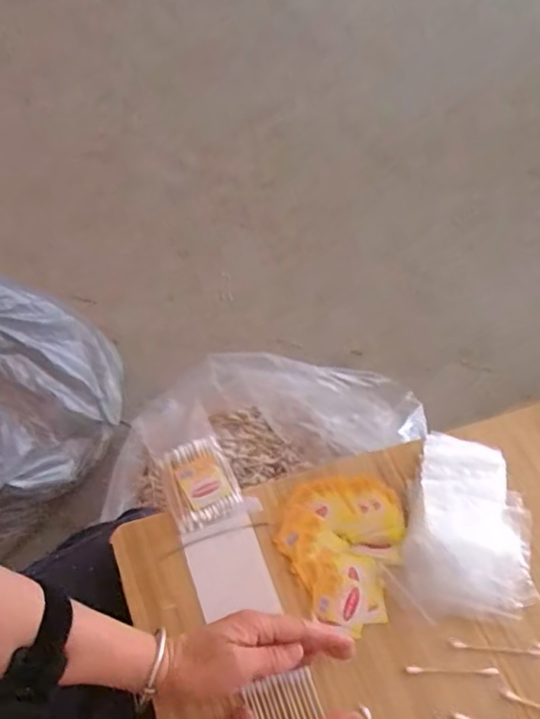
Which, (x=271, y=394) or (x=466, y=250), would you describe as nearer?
(x=271, y=394)

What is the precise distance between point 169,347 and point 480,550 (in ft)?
3.078

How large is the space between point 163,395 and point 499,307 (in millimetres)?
740

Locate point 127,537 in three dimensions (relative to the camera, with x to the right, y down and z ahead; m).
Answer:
(-0.122, 0.153, 0.489)

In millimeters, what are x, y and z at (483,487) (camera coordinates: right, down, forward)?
(174, 110, 513)

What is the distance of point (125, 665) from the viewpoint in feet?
1.154

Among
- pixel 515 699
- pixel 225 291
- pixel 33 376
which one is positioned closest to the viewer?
pixel 515 699

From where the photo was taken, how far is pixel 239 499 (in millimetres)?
506

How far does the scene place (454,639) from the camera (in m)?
0.453

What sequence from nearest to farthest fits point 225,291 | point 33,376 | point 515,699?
1. point 515,699
2. point 33,376
3. point 225,291

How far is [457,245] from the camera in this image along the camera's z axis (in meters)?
1.463

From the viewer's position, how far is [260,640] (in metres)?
0.390

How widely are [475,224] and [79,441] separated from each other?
103.4 cm

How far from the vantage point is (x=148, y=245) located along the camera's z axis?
1.470 metres

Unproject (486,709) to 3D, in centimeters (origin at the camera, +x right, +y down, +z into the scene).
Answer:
(16.0, 26.0, 42.7)

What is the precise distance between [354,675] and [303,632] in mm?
75

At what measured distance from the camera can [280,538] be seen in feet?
1.591

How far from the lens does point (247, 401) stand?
3.103 ft

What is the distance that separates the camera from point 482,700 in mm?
431

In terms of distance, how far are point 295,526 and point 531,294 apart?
99.7cm

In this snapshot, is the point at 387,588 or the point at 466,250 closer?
the point at 387,588

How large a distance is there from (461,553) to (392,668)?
10.5 cm

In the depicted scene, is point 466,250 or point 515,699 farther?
point 466,250
